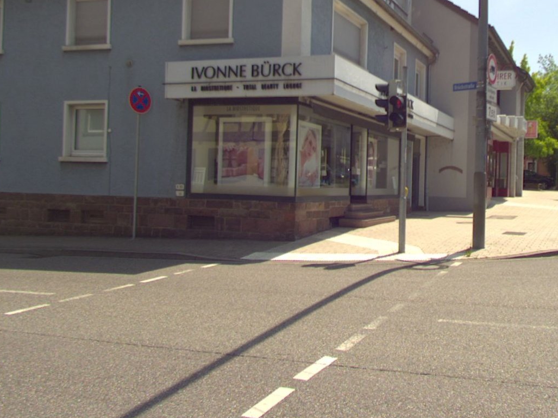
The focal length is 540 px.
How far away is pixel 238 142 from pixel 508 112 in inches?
664

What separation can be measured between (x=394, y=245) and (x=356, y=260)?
157cm

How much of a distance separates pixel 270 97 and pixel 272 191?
2.02 metres

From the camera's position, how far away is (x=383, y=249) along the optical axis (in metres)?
10.6

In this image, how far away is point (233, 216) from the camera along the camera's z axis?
12.4 metres

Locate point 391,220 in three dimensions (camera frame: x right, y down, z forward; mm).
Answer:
(3173, 329, 15024)

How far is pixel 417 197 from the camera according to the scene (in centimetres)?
2012

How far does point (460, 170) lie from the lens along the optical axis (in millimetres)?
19565

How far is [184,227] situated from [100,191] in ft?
8.18

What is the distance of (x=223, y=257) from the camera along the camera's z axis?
10.4 meters

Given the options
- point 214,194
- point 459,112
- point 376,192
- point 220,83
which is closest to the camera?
point 220,83

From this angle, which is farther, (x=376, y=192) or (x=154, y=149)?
(x=376, y=192)

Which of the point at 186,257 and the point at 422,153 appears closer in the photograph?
the point at 186,257

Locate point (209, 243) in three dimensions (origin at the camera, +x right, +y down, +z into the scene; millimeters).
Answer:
(-1462, 720, 12212)

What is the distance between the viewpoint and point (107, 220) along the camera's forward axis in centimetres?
1386

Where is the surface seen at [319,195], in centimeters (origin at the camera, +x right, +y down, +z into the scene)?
(96, -31, 1272)

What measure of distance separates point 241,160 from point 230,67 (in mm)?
2229

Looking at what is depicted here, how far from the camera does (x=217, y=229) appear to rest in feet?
41.5

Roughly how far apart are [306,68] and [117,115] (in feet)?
17.0

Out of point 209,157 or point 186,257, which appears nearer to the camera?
point 186,257

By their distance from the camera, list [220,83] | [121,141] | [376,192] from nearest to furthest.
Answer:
[220,83] < [121,141] < [376,192]

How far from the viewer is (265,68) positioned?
11375 mm

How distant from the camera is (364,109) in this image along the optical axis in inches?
542
